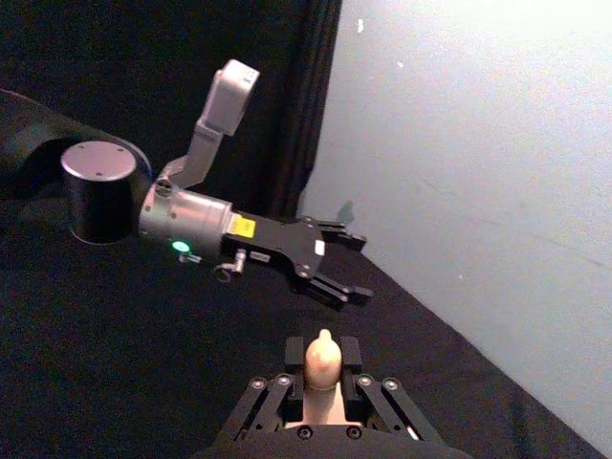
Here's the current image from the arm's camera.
Does point x=140, y=343 appear closer to the camera than point x=520, y=142 in this picture? Answer in JSON.

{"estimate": true}

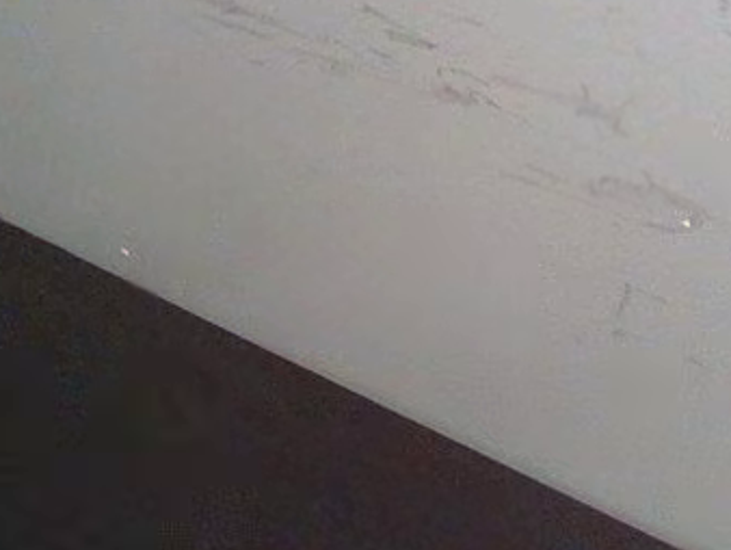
Does point x=649, y=189 appear closer to the camera than point x=200, y=128 in this picture? Answer in JSON.

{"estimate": true}

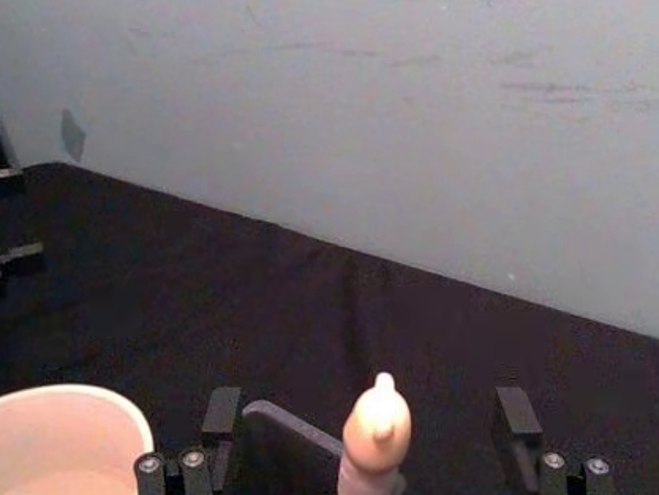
Does point x=345, y=198 appear closer to the camera than point x=414, y=385 in this picture? Answer in JSON.

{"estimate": false}

